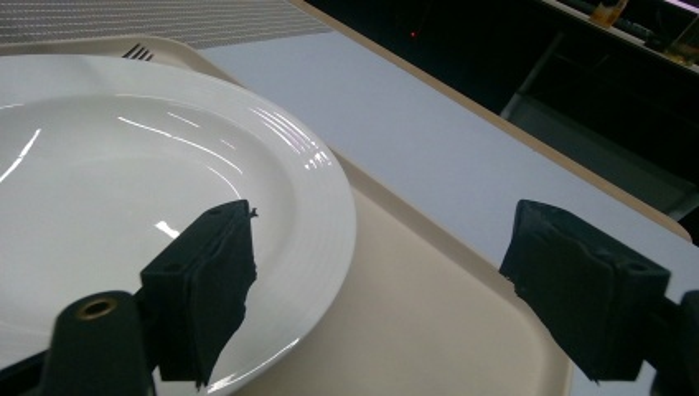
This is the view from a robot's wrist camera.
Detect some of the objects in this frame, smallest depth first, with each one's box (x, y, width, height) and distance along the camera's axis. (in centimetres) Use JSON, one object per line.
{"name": "beige tray", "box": [12, 36, 560, 360], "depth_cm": 19.5}
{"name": "white plate", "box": [0, 54, 356, 339], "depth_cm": 20.0}
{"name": "fork", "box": [122, 43, 31, 18], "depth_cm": 27.4}

